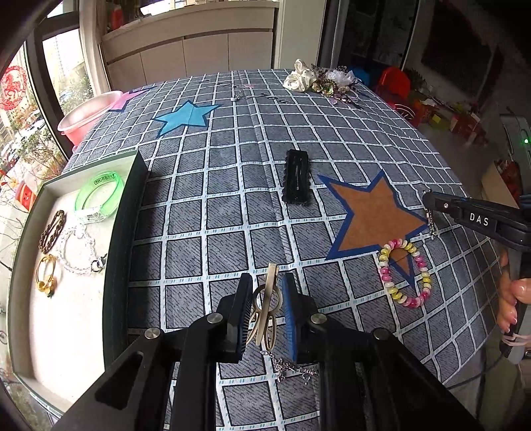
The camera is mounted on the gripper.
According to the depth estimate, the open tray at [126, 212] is 0.164 m from the camera.
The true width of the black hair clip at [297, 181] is 0.031 m.
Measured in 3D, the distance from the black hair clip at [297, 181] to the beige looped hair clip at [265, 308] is 0.143 m.
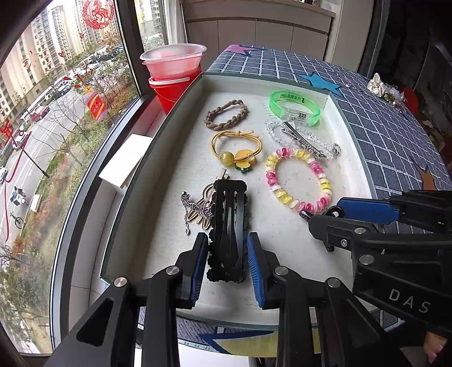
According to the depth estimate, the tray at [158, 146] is 0.152 m from the camera.
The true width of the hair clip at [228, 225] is 0.024 m.
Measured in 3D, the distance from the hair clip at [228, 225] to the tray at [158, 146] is 0.098 m.
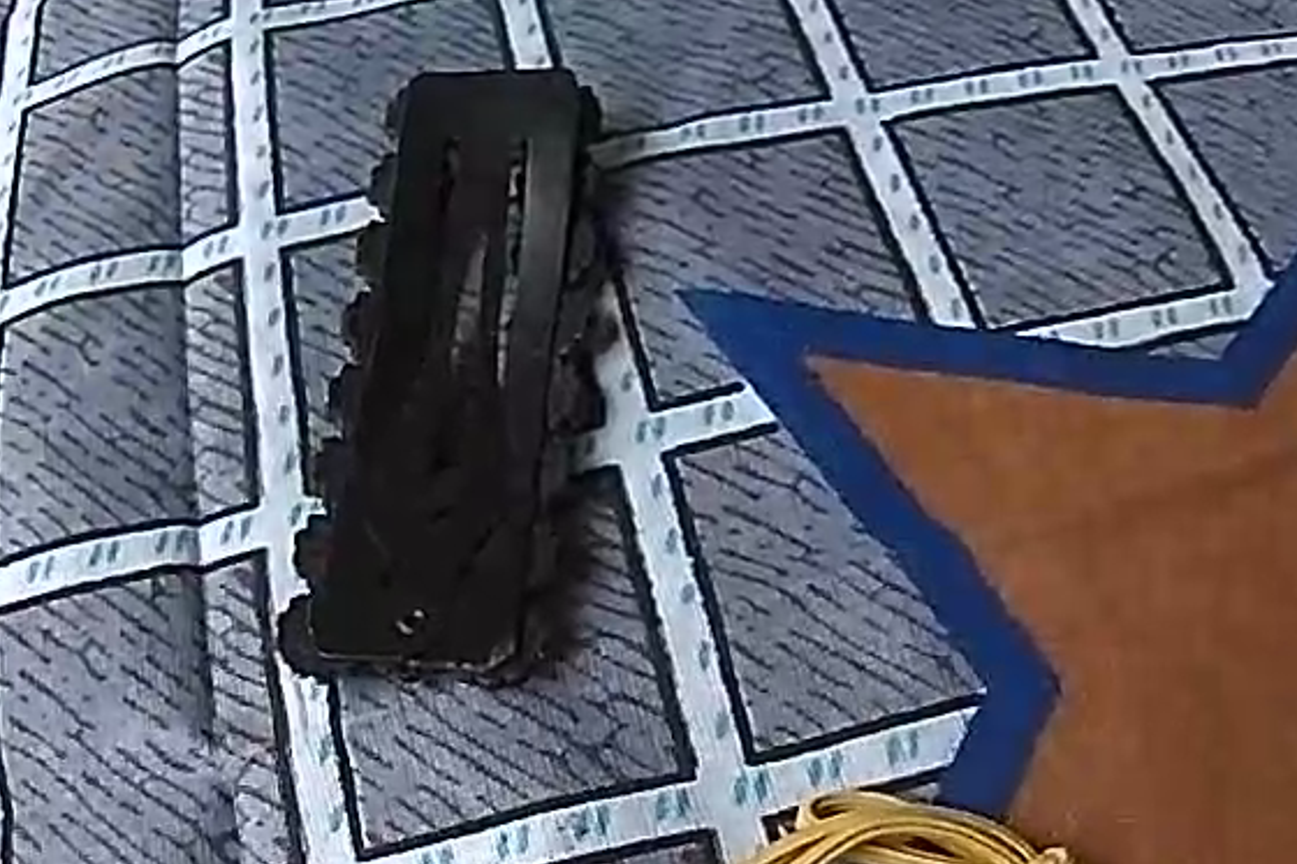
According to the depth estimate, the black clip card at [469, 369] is 0.155 m from the camera.
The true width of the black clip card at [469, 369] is 0.030 m.
